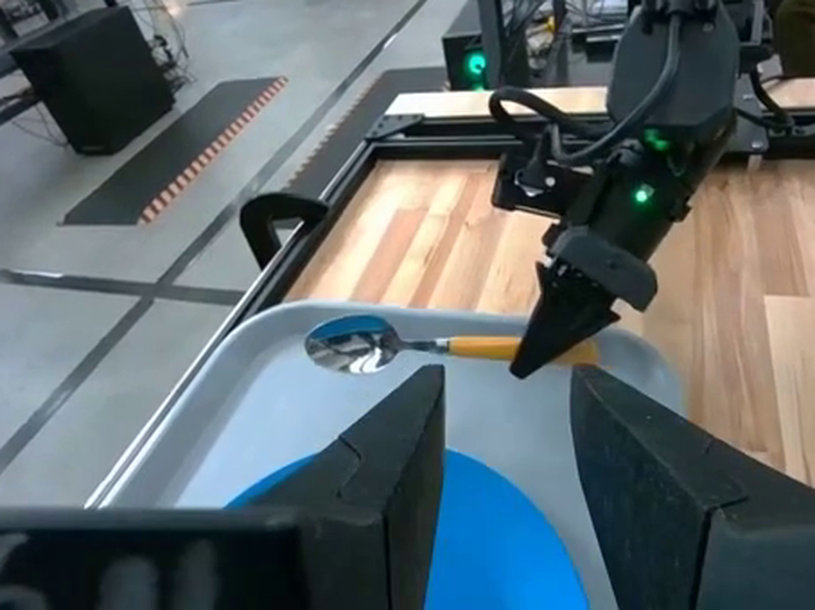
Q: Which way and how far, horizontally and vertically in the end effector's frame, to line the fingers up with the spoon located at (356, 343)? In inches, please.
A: left 3.9 inches, down 5.9 inches
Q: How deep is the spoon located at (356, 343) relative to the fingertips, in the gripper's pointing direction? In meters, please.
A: roughly 0.341 meters
